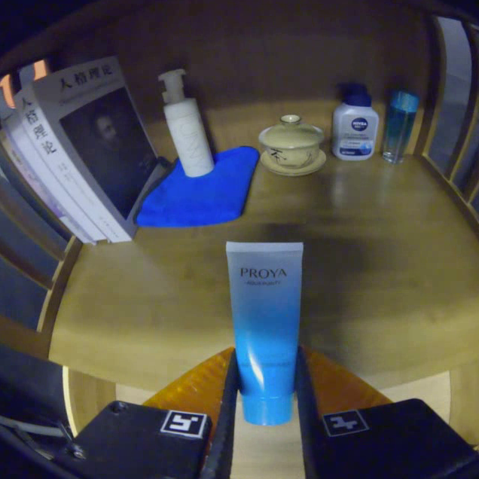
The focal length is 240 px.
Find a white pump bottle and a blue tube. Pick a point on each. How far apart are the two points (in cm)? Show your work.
White pump bottle: at (186, 126), depth ≈ 24.5 cm
Blue tube: at (264, 326), depth ≈ 12.2 cm
Difference in the image plane ≈ 24.3 cm
Depth difference = 24.5 − 12.2 = 12.3 cm
Distance = √(difference in the image plane² + depth difference²) = √(24.3² + 12.3²) = 27.2 cm
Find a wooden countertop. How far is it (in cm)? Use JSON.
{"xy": [399, 281], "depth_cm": 20.4}
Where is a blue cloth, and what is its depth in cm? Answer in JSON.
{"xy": [200, 190], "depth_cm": 28.5}
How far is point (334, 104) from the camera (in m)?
0.255
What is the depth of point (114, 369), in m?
0.173
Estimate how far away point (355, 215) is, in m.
0.256
